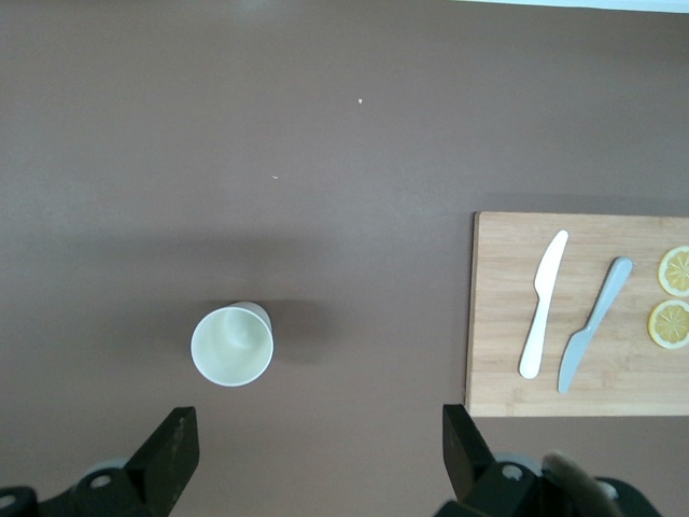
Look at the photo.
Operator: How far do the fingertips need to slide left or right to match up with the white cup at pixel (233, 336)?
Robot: left 11.5 cm
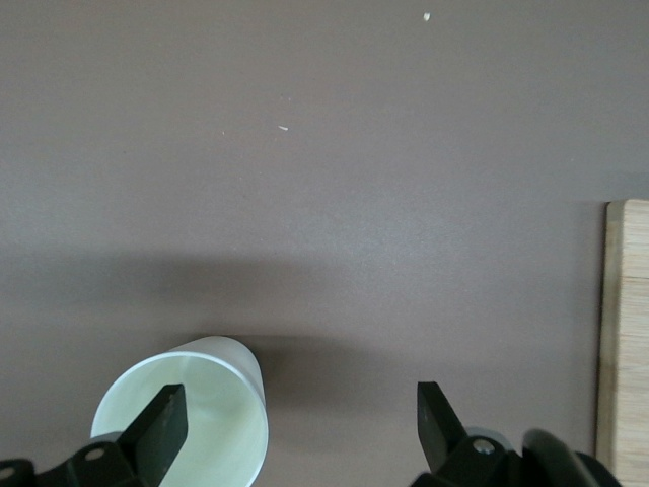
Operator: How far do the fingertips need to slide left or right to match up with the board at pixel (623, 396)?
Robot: right 20.5 cm
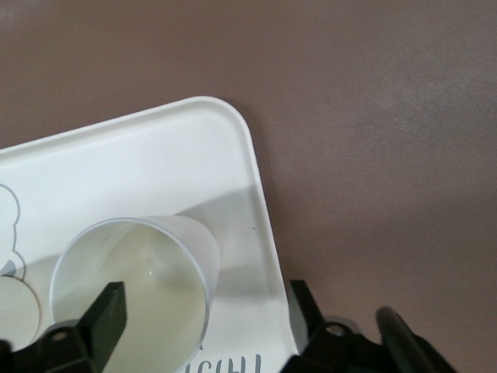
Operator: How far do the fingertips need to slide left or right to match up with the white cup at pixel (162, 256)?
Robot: left 3.3 cm
